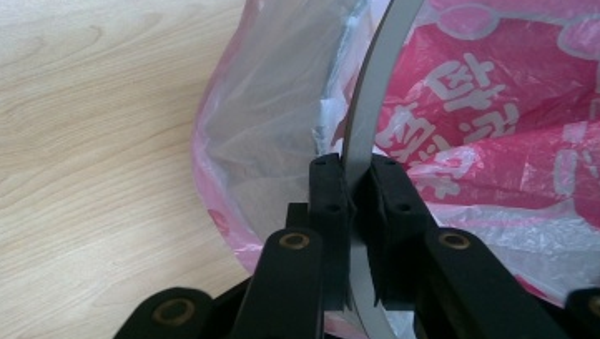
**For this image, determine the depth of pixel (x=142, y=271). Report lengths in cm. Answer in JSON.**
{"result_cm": 35}

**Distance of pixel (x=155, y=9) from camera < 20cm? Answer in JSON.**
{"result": false}

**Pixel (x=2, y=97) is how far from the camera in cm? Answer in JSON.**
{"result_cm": 29}

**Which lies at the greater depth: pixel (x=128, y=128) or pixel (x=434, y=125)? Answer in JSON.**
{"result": "pixel (x=128, y=128)"}

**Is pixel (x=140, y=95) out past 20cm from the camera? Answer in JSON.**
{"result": true}

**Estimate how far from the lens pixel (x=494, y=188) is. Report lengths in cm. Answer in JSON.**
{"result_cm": 23}

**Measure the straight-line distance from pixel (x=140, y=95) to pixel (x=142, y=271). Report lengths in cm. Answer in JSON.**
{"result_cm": 16}

